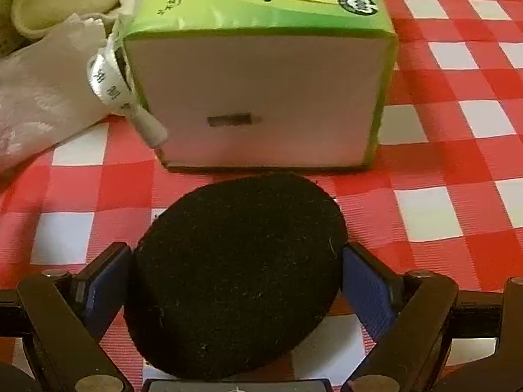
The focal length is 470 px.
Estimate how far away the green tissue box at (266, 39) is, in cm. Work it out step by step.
Real span ≈ 10.2 cm
Endpoints: (124, 16), (395, 61)
Span in the image = √((395 - 124)² + (61 - 16)²) = 275 px
Depth = focal length · real span / span in the image = 470 · 10.2 / 275 = 17.4 cm
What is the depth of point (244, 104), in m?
0.18
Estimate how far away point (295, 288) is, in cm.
12.6
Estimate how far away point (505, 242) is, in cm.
18.2
